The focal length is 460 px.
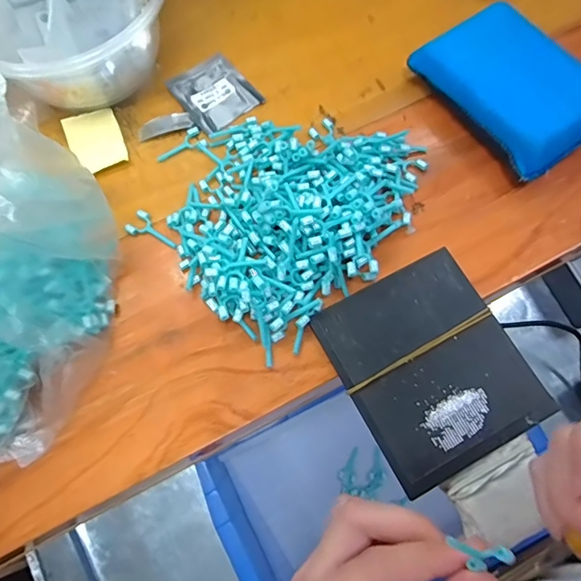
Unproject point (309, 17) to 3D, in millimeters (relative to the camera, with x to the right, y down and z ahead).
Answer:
(14, -208, 352)

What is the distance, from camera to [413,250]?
28.4 cm

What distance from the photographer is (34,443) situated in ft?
0.81

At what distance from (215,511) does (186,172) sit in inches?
11.18

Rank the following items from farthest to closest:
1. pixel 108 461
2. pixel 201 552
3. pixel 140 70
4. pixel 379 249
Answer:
pixel 201 552, pixel 140 70, pixel 379 249, pixel 108 461

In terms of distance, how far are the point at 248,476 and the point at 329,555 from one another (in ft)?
0.87

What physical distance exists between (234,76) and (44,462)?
0.905 feet

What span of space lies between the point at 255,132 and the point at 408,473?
0.737ft

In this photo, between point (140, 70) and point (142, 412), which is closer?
point (142, 412)

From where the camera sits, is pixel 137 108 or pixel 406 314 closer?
pixel 406 314

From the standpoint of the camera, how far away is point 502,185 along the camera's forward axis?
0.29 m

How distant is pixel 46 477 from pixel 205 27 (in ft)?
1.06

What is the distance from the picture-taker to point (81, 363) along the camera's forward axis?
0.25m

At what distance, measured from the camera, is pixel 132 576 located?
0.46 metres

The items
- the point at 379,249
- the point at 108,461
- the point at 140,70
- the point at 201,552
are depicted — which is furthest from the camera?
the point at 201,552

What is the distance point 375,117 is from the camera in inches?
12.54

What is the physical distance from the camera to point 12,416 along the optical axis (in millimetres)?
236

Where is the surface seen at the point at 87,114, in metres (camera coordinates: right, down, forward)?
(-0.142, -0.123, 0.322)

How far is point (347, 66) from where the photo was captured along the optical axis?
1.098 feet

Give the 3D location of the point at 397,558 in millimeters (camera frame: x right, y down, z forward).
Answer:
(45, 113, 194)

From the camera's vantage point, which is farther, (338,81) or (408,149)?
(338,81)

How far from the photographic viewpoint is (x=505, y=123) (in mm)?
280
